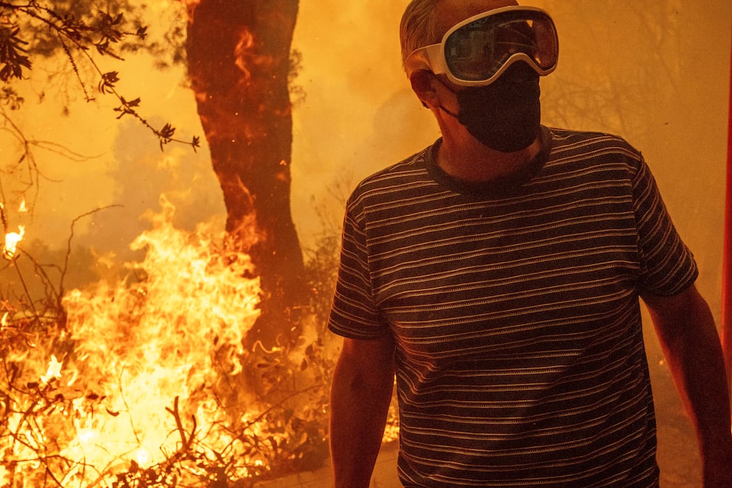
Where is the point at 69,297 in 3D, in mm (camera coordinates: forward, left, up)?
(6009, 2363, -434)

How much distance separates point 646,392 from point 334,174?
8255 millimetres

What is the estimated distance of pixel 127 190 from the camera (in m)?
9.38

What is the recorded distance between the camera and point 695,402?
2167mm

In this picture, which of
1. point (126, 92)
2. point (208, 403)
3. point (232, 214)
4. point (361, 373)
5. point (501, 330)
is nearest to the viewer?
point (501, 330)

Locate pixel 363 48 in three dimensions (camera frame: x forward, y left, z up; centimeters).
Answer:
(978, 3, 251)

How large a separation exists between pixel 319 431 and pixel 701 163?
8.04 meters

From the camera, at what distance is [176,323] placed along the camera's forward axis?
20.4 feet

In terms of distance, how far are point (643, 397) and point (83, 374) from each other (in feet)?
15.4

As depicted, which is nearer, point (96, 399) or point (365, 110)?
point (96, 399)

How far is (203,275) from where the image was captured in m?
6.69

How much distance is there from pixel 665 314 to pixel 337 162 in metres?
8.25

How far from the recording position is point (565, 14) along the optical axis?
11.6m

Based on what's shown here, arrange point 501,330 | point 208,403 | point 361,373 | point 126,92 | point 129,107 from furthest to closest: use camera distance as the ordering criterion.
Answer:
point 126,92
point 208,403
point 129,107
point 361,373
point 501,330

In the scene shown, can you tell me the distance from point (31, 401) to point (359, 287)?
370 centimetres

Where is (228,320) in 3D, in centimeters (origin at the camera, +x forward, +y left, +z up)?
(647, 118, -67)

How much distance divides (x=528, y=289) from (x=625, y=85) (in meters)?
10.5

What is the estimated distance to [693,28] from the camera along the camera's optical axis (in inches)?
444

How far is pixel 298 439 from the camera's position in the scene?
5944 mm

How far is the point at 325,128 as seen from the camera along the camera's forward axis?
33.4ft

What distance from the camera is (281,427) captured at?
6.01 metres

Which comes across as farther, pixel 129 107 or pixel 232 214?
pixel 232 214

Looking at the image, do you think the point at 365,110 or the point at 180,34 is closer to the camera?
the point at 180,34
